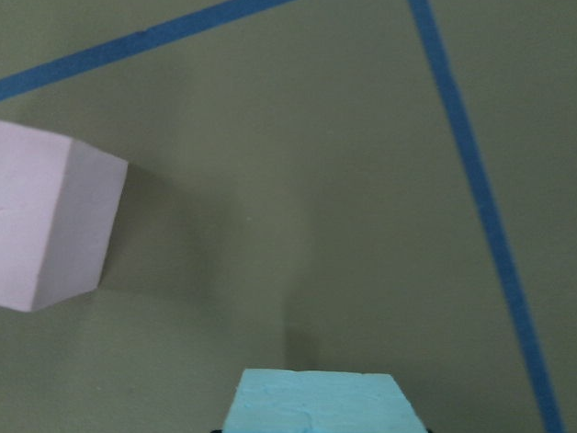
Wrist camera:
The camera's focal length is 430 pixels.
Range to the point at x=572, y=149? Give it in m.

0.226m

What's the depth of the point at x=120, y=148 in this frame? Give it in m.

0.216m

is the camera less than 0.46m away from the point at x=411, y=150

Yes

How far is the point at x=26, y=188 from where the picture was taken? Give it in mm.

160mm

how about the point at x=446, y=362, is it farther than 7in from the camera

Yes

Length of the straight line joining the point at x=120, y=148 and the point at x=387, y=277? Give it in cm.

15.1cm

